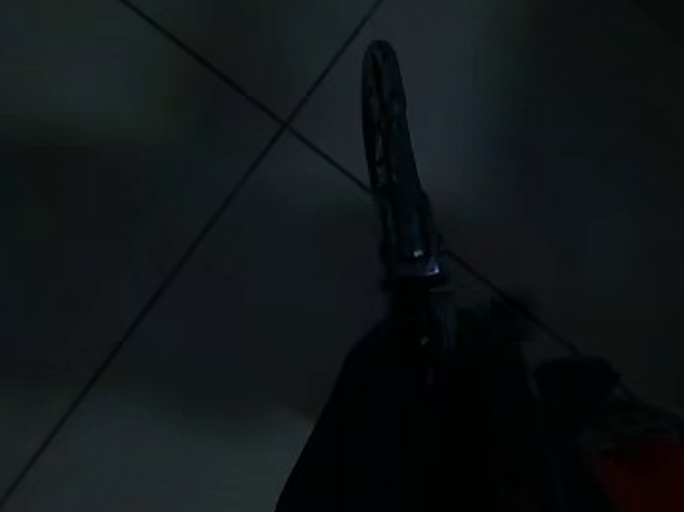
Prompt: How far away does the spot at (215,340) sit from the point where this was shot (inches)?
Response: About 23.8 inches

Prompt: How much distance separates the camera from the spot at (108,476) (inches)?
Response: About 24.2 inches

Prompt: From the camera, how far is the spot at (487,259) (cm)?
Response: About 59.9 centimeters

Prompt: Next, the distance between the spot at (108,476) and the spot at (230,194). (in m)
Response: About 0.245 meters

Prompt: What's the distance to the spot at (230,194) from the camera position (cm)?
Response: About 59.2 centimeters

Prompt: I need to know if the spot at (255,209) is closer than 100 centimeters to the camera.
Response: Yes

